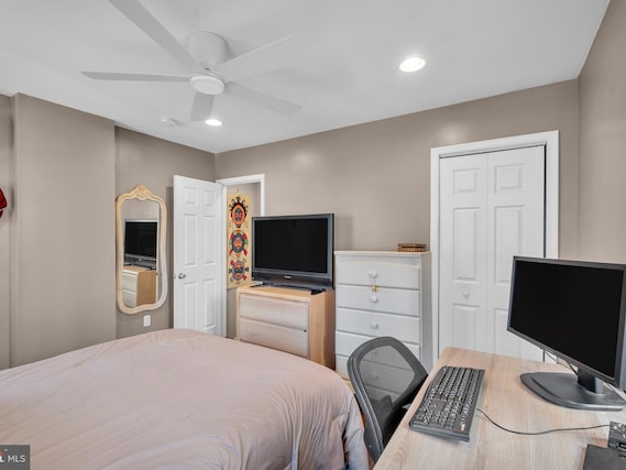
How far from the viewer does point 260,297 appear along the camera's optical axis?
10.6 ft

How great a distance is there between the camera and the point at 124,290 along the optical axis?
127 inches

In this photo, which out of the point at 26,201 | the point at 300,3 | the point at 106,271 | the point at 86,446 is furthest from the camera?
the point at 106,271

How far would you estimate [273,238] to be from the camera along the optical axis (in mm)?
3508

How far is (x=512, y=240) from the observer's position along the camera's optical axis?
253 cm

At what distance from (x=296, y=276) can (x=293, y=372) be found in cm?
176

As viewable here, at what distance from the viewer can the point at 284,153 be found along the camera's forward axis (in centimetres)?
371

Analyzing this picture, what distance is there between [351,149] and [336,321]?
1728 millimetres

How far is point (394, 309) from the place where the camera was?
2673 millimetres

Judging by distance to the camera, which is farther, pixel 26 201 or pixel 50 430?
pixel 26 201

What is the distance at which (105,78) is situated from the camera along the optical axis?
1708 mm

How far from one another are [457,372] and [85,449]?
1.38m

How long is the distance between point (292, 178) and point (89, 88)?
1991mm

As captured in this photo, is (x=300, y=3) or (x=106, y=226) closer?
(x=300, y=3)

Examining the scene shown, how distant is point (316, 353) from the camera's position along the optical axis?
2970 millimetres

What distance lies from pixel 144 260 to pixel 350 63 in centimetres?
284

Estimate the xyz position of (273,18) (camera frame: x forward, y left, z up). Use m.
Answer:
(1.62, 0.20, 1.10)

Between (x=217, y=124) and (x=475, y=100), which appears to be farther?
(x=217, y=124)

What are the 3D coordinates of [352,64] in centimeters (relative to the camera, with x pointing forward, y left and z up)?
(207, -26, 111)

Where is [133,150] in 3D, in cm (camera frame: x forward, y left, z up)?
(335, 191, 90)

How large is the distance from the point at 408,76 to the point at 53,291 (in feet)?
10.7

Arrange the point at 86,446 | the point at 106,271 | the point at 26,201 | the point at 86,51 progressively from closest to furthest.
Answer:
the point at 86,446
the point at 86,51
the point at 26,201
the point at 106,271

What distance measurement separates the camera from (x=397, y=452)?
0.85 m
